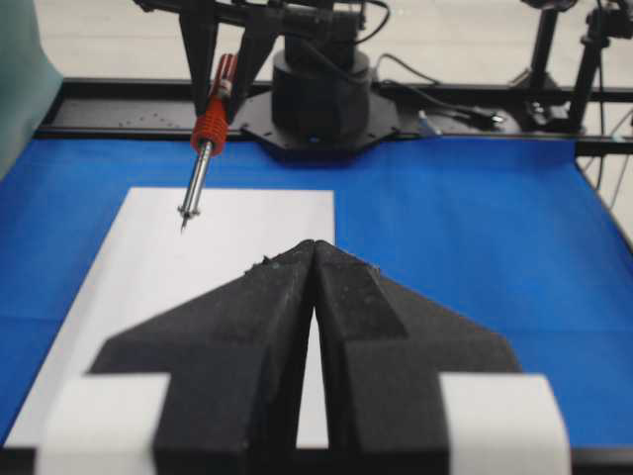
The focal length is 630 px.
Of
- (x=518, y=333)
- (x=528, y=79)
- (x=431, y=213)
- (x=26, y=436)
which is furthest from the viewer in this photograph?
(x=528, y=79)

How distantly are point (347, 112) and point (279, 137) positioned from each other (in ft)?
0.264

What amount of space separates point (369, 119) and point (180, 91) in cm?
25.7

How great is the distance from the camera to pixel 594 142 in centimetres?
73.0

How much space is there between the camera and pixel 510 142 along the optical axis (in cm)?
70.6

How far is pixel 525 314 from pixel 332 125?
0.309 m

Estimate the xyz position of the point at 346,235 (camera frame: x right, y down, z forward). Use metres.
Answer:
(0.038, 0.001, 0.567)

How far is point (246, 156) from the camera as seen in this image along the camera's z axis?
701mm

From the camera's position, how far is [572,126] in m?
0.775

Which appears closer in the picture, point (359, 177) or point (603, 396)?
point (603, 396)

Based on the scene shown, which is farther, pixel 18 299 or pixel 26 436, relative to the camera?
pixel 18 299

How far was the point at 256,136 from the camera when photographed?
709mm

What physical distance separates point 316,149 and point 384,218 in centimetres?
13.0

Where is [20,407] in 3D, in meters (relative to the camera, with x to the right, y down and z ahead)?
(-0.177, 0.108, 0.390)

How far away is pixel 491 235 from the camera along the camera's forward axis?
57.3 cm

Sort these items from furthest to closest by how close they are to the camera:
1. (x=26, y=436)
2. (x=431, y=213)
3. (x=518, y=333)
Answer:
1. (x=431, y=213)
2. (x=518, y=333)
3. (x=26, y=436)

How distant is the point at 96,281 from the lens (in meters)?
0.501

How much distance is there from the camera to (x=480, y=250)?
551 millimetres

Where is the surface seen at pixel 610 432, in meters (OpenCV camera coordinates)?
(0.188, 0.122, 0.383)

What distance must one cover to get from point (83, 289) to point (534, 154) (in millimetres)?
502

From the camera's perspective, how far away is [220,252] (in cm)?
53.7

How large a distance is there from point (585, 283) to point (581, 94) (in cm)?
32.8

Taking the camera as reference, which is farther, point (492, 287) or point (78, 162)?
point (78, 162)
